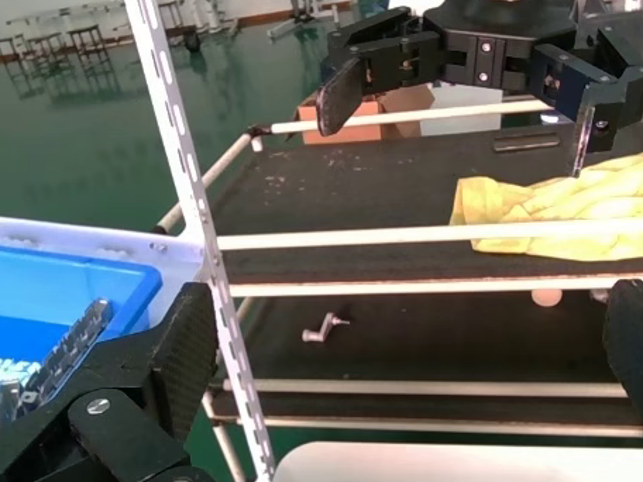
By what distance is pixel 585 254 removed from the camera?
1.00 meters

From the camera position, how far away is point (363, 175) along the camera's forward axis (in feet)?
5.25

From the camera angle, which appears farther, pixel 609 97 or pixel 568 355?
pixel 568 355

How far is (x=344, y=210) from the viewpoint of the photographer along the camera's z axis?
1433mm

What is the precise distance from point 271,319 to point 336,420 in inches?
14.70

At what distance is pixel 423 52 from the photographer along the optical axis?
12.13 inches

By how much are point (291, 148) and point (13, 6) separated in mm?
5419

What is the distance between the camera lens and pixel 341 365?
1379 mm

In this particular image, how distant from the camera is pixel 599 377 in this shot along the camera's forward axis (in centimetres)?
124.1

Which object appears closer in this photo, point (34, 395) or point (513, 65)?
point (513, 65)

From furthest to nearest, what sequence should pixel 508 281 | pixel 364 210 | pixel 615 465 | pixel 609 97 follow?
pixel 364 210 → pixel 508 281 → pixel 615 465 → pixel 609 97

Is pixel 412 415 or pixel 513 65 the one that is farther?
pixel 412 415

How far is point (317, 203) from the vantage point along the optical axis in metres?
1.50

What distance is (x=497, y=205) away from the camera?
4.042 ft

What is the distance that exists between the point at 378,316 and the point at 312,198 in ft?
1.11

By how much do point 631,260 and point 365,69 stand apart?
83.1 cm

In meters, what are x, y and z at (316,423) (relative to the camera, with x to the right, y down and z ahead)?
(-0.009, 0.387, 1.289)

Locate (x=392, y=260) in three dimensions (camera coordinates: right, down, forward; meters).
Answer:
(0.136, 0.036, 1.148)

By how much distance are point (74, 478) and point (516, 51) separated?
268mm

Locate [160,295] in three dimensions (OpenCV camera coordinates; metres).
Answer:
(-0.142, 0.049, 0.557)

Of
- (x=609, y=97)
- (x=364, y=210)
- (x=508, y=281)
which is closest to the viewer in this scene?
(x=609, y=97)

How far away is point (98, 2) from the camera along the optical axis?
610.9 cm

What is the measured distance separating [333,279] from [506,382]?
44.4 centimetres
